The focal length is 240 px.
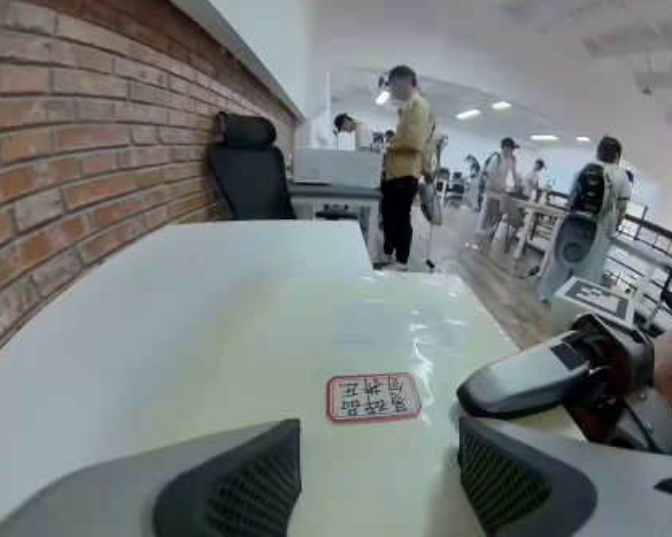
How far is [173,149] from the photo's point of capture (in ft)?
2.410

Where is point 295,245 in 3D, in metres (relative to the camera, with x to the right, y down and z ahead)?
(-0.087, -0.049, 0.534)

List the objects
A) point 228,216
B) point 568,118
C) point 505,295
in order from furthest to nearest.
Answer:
point 568,118
point 505,295
point 228,216

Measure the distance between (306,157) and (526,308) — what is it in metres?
2.099

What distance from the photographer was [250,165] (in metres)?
1.143

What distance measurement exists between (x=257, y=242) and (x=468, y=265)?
252.6 cm

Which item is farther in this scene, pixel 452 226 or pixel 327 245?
pixel 452 226

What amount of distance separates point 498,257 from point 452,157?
248.1 cm

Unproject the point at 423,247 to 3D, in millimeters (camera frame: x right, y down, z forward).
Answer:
(1076, -281, 2934)

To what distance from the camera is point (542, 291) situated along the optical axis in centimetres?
171.7

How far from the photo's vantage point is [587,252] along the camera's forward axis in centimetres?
127.1

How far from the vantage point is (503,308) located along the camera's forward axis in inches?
64.92

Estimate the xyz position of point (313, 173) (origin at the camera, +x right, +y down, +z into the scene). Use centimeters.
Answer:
(-17.3, -69.1, 177.2)

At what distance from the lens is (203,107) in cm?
88.1

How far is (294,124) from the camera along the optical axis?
282.4 cm

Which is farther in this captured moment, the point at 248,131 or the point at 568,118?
the point at 568,118

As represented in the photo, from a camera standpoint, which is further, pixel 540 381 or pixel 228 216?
pixel 228 216

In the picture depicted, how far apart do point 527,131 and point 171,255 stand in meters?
5.483

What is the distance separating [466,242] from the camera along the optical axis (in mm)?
3222

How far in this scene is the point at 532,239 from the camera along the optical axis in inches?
114.62

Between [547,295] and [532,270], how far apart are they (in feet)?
1.813

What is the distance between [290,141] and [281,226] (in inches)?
99.33

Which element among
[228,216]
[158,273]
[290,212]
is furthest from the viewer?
[290,212]
